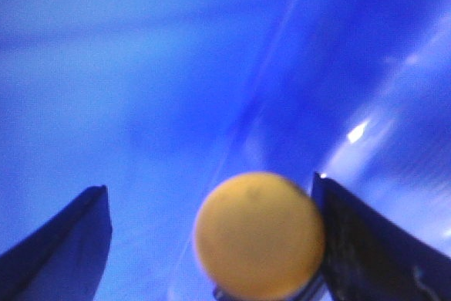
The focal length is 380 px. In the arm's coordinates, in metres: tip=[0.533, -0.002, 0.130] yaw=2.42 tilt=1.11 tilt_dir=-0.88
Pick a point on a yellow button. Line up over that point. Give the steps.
Yellow button: at (257, 235)
Where the gripper would land: (211, 211)
Gap right in the image ≈ 0.018 m
Gap up in the image ≈ 0.000 m
Image right, in the arm's axes = (cos(yaw), sin(yaw)) = (cos(2.42), sin(2.42)) = (-0.751, 0.661)
Image up, in the arm's axes = (-sin(yaw), cos(yaw)) = (-0.661, -0.751)
Move = gap right × image right + gap up × image up = 0.018 × (-0.751, 0.661) + 0.000 × (-0.661, -0.751) = (-0.014, 0.012) m
Target = tip + move = (0.533, -0.002) + (-0.014, 0.012) = (0.519, 0.010) m
Distance to move = √((-0.014)² + 0.012²) = 0.018 m
Already lined up (within 0.02 m)? 0.018 < 0.02, so yes
